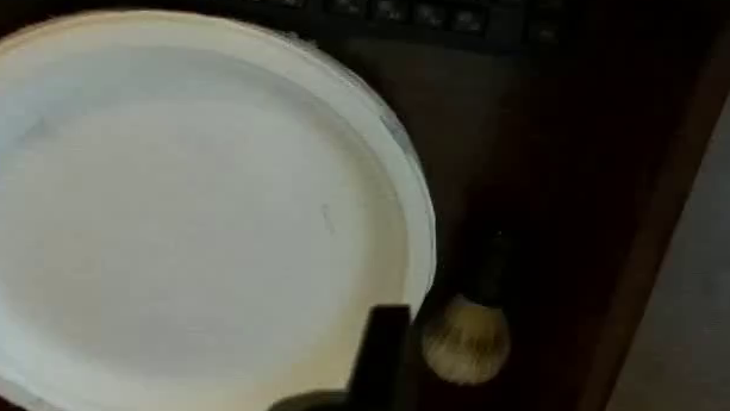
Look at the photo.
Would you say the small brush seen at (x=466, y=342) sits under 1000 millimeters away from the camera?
Yes
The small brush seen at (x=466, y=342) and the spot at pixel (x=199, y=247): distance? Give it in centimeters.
Around 14.8 centimeters
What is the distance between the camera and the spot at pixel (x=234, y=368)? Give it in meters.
Around 0.494 meters
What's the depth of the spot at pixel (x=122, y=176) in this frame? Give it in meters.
Around 0.429 meters
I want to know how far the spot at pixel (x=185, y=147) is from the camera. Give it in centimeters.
Around 42.4 centimeters
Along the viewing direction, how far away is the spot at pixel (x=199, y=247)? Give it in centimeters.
Around 45.1 centimeters
